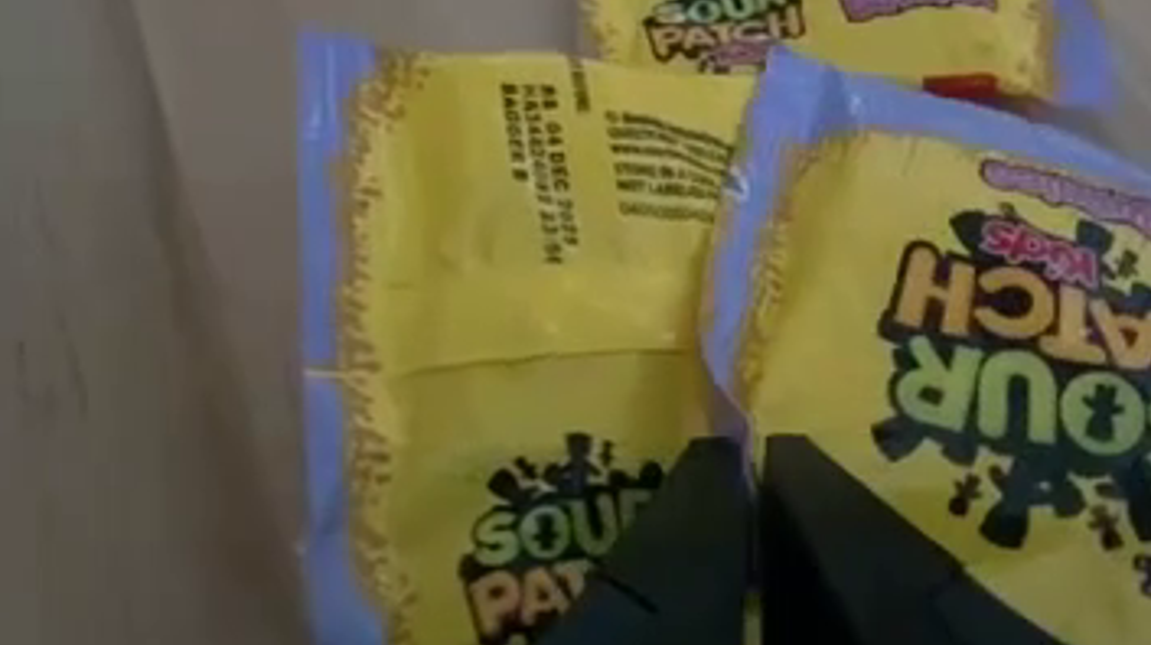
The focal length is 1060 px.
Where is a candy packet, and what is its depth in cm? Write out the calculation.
Location: (513, 174)
Edges: (304, 371), (702, 371)
Apparent size = 702 − 304 = 398 px
Real size ≈ 4.3 cm
Depth = focal length × real size ÷ apparent size = 1060 × 4.3 ÷ 398 = 11.5 cm
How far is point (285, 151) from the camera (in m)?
0.142
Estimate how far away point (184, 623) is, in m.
0.107
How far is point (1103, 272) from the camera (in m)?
0.117
